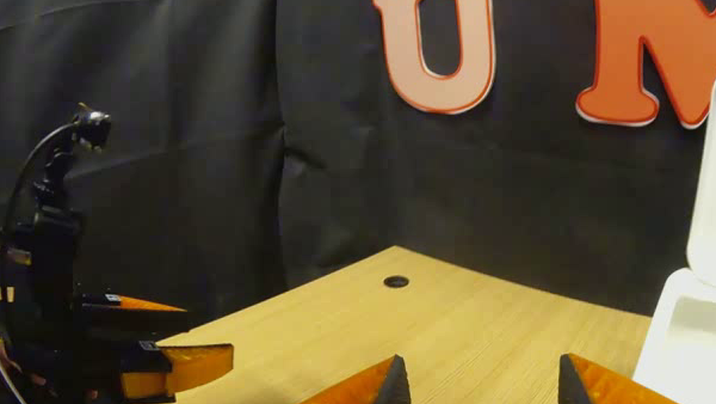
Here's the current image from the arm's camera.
Operator: Depth of pixel x=207, y=214 from the viewer? Tell me briefly.
Robot: It's about 91.5 centimetres away.
Operator: What distance is there between pixel x=588, y=395 and pixel x=244, y=231? Tell me briefly.
Robot: approx 90.2 centimetres
Operator: What's the depth to pixel x=588, y=395? Tell me briefly.
Robot: The camera is 9.1 centimetres from pixel x=588, y=395.
Operator: what is distance between pixel x=450, y=195 and pixel x=690, y=84
Tell me briefly.
Robot: Just about 47.1 centimetres.
Operator: Can you tell if pixel x=690, y=84 is more than 20 centimetres away from the camera?
Robot: yep
Operator: Let me know the depth of pixel x=244, y=231. Tell me briefly.
Robot: Pixel x=244, y=231 sits about 92.4 centimetres away.
Operator: What depth would a depth sensor at the camera report for pixel x=450, y=195? Tell me briefly.
Robot: Around 71.9 centimetres.
Operator: Of pixel x=481, y=159 and pixel x=185, y=183, which has the smaller depth? Tell me briefly.
Robot: The closer one is pixel x=481, y=159.
